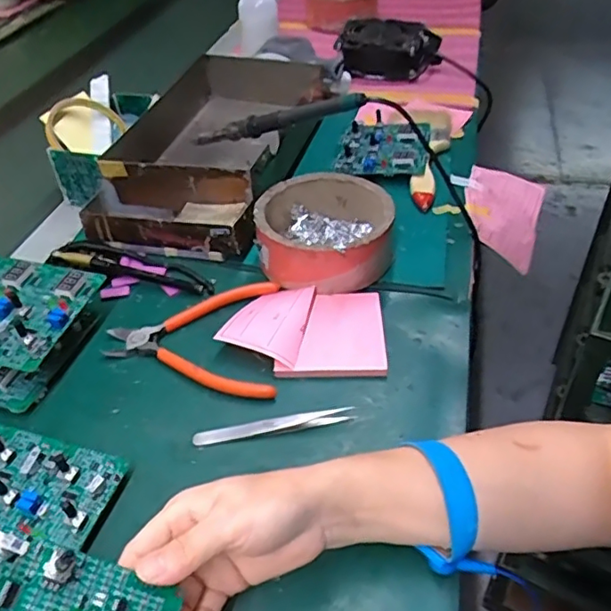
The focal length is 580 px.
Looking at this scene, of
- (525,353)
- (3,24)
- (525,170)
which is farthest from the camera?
(525,170)

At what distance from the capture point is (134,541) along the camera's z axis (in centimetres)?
28.4

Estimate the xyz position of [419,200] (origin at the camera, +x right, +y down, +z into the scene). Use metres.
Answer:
(0.117, -0.108, 0.594)

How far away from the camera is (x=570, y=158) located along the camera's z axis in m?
2.365

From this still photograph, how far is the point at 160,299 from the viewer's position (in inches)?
20.28

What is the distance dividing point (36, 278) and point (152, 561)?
0.294 m

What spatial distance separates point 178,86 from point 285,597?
1.902 ft

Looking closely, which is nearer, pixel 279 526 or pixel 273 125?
pixel 279 526

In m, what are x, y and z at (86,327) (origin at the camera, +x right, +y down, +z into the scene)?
(-0.180, 0.018, 0.474)

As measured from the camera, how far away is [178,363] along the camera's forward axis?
0.450 meters

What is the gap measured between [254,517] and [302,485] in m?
0.029

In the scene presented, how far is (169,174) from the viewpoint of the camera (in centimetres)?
54.5

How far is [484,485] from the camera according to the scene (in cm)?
32.4

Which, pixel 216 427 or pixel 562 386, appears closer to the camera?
pixel 216 427

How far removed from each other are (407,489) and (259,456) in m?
0.116

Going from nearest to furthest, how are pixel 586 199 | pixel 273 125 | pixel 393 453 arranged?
pixel 393 453
pixel 273 125
pixel 586 199

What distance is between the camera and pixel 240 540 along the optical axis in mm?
274

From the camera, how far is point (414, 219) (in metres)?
0.580

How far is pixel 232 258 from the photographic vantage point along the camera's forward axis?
1.766 ft

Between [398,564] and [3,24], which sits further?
[3,24]

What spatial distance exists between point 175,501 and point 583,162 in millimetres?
2564

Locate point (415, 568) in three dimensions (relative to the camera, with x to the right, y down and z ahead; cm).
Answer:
(6.4, 15.2, 33.3)

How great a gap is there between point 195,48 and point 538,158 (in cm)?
181.4
